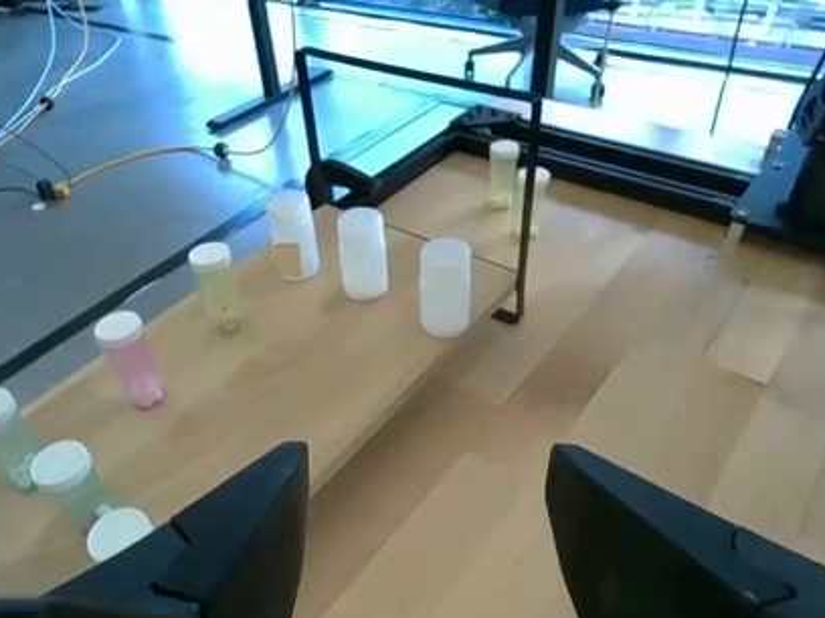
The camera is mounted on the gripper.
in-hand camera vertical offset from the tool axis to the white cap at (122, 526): down: 103 mm
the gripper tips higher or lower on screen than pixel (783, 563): higher
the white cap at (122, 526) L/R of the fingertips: left
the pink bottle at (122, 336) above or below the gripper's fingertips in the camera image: above
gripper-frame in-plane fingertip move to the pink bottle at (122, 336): left: 153 mm, down: 55 mm
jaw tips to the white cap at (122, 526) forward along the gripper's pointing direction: 143 mm
